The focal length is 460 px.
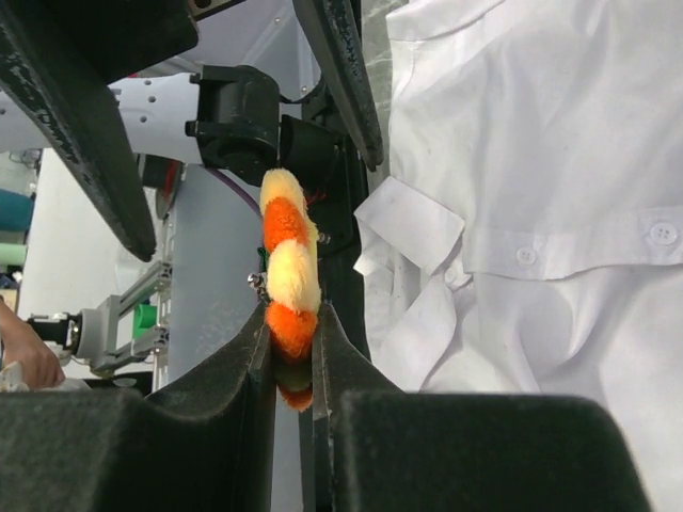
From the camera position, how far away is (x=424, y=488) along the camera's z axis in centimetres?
2.9

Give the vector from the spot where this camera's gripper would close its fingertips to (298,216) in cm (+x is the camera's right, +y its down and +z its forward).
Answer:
(0.2, -2.9, -2.0)

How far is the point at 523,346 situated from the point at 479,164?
0.12 m

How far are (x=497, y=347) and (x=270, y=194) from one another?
0.579 feet

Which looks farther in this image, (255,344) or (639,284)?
(639,284)

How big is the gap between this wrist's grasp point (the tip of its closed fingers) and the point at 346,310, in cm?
27.6

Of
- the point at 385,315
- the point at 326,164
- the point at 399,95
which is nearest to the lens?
the point at 385,315

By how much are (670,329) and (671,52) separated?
143 mm

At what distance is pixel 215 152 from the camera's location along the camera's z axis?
38.2 centimetres

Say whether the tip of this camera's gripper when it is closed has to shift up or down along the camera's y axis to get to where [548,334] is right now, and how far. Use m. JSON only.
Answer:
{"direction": "down", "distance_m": 0.025}

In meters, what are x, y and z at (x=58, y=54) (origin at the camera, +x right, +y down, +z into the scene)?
(-0.077, -0.055, 0.121)

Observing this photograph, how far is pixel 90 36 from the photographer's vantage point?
0.465 feet

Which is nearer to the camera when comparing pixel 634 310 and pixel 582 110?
pixel 634 310

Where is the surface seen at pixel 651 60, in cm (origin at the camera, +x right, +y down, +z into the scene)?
(16.7, -10.5, 25.6)

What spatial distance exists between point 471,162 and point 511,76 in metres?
0.06

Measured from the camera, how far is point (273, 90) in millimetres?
400

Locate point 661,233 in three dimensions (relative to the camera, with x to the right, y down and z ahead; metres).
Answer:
(0.157, -0.011, 0.235)

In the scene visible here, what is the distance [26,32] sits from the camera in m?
0.11

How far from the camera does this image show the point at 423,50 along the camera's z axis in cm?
39.5

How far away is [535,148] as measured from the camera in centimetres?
29.3

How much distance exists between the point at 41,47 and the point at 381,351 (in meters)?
0.29

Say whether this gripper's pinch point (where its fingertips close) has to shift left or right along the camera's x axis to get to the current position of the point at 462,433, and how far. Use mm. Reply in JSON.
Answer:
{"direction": "right", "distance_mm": 22}

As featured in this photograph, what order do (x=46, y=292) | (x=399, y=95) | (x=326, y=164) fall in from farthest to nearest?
(x=46, y=292) → (x=326, y=164) → (x=399, y=95)

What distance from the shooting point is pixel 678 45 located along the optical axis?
24.7 cm

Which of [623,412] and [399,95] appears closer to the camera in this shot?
[623,412]

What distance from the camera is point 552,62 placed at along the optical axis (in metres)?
0.29

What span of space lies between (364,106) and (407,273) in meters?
0.25
